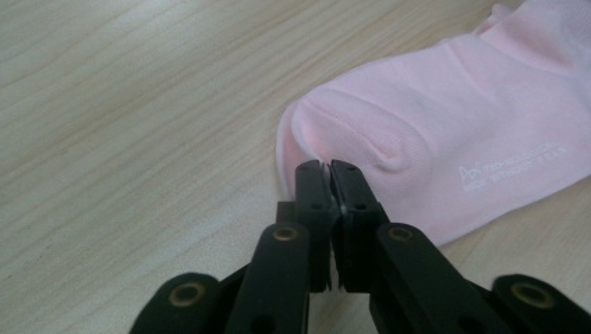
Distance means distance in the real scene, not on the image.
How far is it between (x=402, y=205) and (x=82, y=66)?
141 mm

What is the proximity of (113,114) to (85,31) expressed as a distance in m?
0.05

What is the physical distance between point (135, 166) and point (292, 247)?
0.08 metres

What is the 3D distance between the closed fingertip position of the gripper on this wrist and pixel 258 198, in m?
0.02

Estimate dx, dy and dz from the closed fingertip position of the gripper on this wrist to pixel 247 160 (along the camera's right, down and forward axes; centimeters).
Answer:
(-2.9, -1.0, 0.7)

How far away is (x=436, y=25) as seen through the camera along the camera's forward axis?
0.509 feet

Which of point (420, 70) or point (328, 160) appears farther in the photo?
point (420, 70)

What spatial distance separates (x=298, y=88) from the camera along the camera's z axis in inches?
5.29

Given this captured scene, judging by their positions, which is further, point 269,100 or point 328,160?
point 269,100

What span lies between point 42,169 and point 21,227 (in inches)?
0.85

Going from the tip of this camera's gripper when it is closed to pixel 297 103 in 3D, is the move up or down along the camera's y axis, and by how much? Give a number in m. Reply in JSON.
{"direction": "up", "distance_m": 0.034}

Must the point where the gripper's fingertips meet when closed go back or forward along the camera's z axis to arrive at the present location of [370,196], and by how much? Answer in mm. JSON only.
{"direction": "back", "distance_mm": 33}

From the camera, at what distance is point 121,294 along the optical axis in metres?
0.10

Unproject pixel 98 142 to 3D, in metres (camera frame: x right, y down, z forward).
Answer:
(-0.077, -0.010, 0.117)

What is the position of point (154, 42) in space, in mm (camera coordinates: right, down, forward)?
(-64, -56, 136)

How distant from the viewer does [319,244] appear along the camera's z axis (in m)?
0.08

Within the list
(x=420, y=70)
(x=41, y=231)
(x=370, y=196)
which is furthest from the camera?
(x=420, y=70)

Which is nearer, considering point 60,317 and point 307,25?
point 60,317

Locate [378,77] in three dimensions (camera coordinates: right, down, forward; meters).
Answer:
(0.034, -0.038, 0.126)

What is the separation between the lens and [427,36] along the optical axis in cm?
15.2

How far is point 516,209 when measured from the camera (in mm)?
113

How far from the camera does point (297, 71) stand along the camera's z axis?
13.7 cm

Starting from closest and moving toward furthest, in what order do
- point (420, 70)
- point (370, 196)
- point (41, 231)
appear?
point (370, 196) < point (41, 231) < point (420, 70)

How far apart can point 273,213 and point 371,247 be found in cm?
4.8

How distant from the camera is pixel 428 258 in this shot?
0.06 metres

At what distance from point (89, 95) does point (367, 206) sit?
120 mm

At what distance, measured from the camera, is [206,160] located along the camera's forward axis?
119 mm
